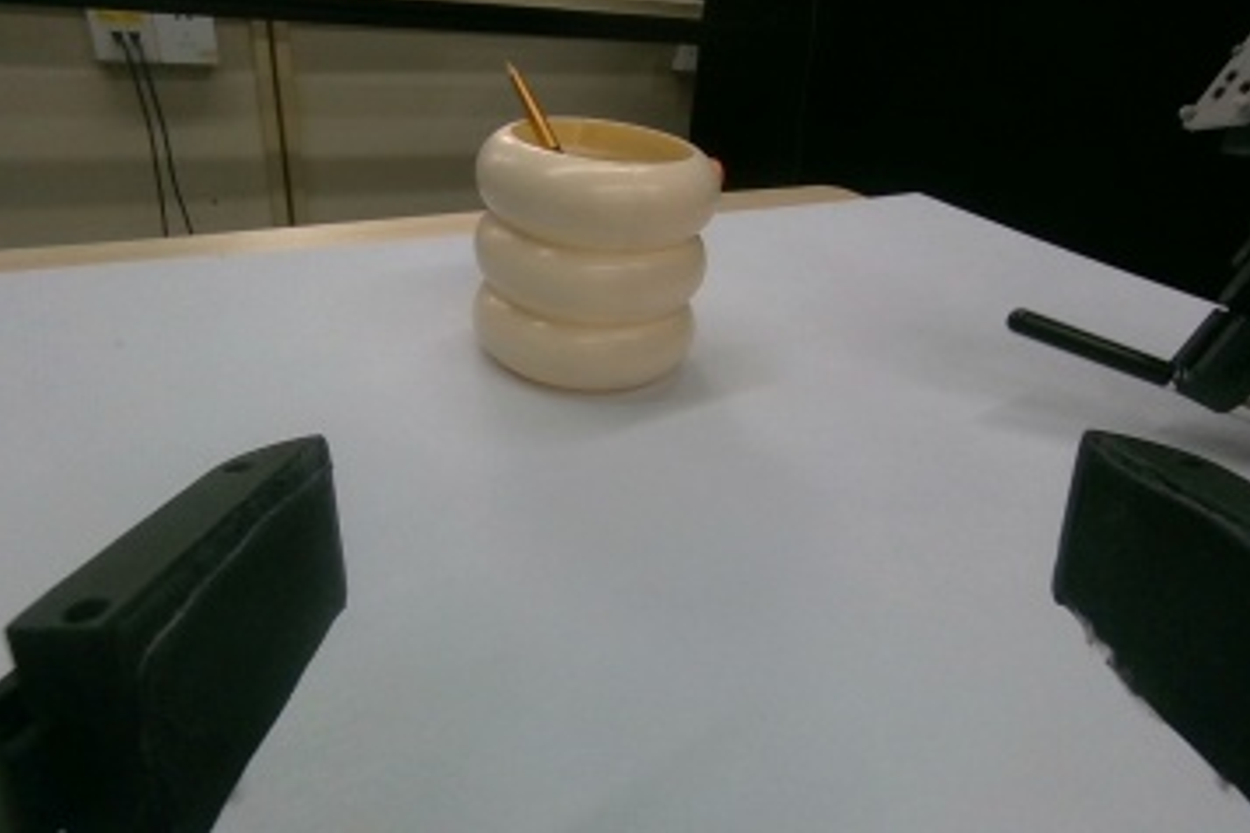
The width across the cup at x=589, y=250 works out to 9.6 centimetres.
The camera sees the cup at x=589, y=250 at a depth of 29.6 centimetres.
